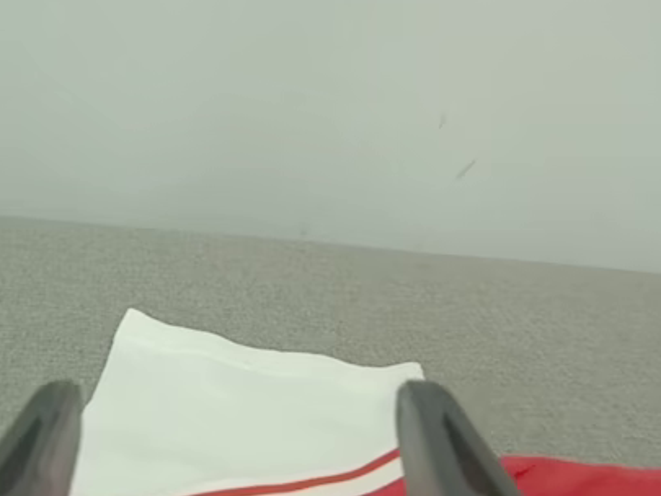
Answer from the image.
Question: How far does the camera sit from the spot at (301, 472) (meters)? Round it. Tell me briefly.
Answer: Depth: 0.27 meters.

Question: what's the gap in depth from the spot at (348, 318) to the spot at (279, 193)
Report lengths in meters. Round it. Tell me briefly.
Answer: 0.23 meters behind.

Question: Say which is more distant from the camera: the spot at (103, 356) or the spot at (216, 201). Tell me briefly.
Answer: The spot at (216, 201) is the more distant one.

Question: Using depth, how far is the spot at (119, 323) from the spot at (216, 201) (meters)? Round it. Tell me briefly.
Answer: My estimate is 0.28 meters.

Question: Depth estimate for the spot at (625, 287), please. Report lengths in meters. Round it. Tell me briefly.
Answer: 0.51 meters from the camera.

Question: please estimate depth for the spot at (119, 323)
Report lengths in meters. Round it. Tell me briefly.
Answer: Depth: 0.34 meters.

